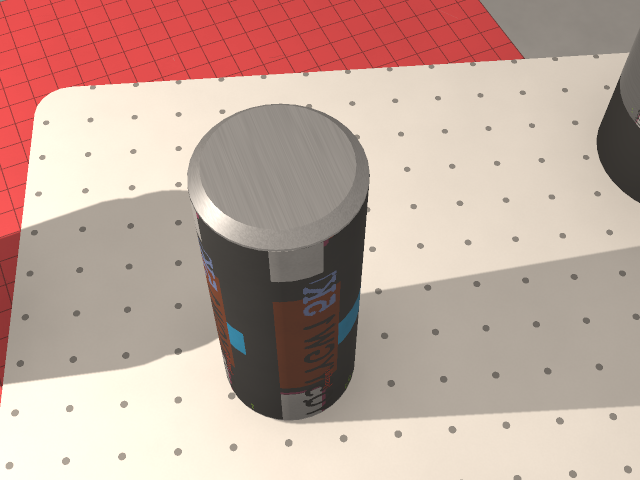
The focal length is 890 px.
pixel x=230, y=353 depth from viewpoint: 0.319 meters
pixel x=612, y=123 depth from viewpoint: 0.406 meters
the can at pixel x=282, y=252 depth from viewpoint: 0.244 meters
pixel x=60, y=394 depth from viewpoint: 0.359 meters
